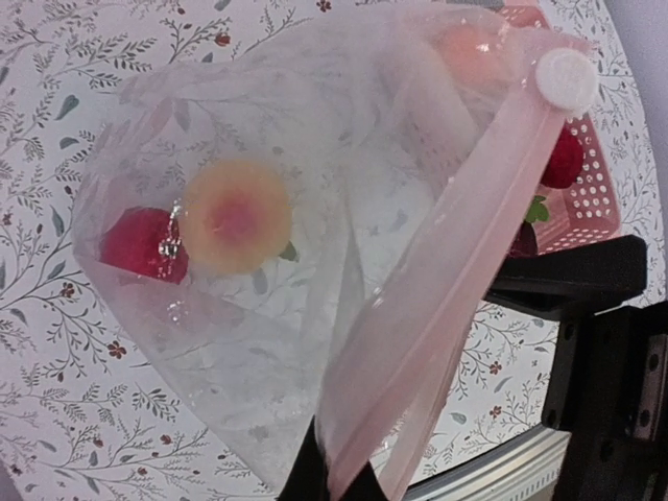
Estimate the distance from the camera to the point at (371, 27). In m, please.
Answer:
0.32
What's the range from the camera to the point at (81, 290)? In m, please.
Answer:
0.28
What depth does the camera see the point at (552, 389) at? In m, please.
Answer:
0.13
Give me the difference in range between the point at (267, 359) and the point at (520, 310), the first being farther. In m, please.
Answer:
0.17
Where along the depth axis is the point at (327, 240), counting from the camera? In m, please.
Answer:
0.32
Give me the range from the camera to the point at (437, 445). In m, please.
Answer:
0.36
